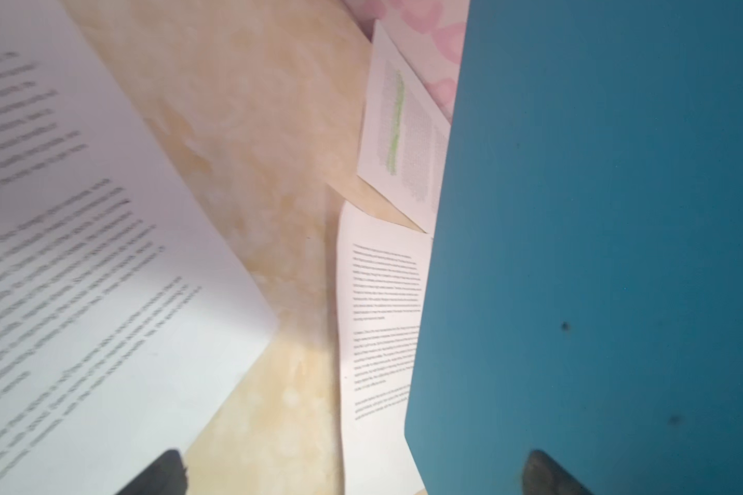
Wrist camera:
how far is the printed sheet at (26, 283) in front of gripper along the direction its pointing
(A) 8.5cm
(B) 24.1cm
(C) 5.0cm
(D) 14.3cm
A

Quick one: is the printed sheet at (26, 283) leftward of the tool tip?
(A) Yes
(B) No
A

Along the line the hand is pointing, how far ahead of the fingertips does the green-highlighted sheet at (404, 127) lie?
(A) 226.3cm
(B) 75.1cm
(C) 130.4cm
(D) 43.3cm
D

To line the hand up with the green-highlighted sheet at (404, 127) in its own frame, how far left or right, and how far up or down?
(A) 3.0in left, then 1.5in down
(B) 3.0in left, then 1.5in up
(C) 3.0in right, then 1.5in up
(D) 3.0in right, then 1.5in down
C

